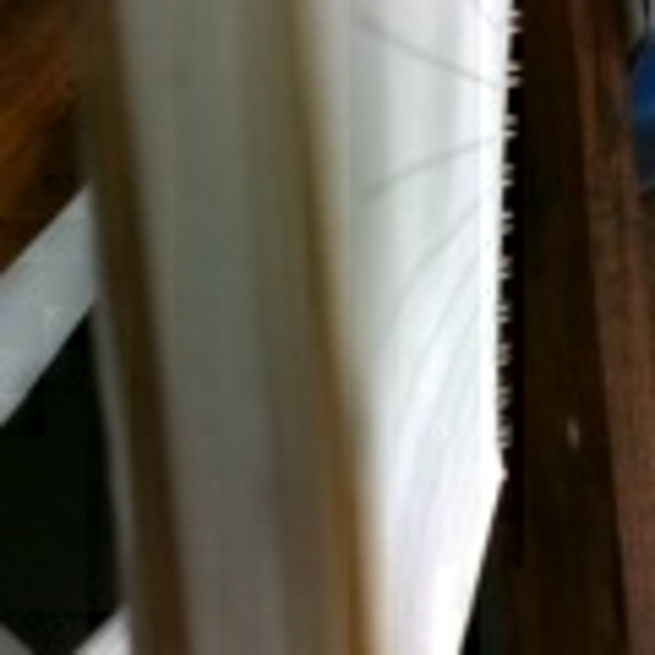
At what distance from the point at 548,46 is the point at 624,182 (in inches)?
1.79

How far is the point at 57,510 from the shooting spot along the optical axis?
2.034ft

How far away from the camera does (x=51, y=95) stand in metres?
0.276

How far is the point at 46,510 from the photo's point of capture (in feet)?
1.986

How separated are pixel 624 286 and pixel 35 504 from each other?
0.503m

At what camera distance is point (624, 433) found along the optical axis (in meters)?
0.195

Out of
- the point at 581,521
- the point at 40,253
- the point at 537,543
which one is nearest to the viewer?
the point at 581,521

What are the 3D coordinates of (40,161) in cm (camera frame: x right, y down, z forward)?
(-11.4, -7.0, 30.4)

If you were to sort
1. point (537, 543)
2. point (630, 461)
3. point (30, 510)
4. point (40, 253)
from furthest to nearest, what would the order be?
point (30, 510) > point (40, 253) > point (537, 543) > point (630, 461)

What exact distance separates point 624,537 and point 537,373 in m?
0.071

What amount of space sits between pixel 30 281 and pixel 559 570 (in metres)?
0.294

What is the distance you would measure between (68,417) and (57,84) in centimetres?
35.3

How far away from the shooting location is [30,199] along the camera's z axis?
0.319 m

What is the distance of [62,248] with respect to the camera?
0.414 metres

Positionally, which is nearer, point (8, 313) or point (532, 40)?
point (532, 40)

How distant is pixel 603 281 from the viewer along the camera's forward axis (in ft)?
0.649

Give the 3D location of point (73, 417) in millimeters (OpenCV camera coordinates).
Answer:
(-199, 46, 590)

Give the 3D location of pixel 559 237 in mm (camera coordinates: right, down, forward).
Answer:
(55, -31, 222)

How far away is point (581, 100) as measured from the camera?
200mm

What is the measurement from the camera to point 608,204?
199 millimetres

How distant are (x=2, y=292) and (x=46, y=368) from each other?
0.452ft

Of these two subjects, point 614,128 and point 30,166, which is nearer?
point 614,128

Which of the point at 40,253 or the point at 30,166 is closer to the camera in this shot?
the point at 30,166
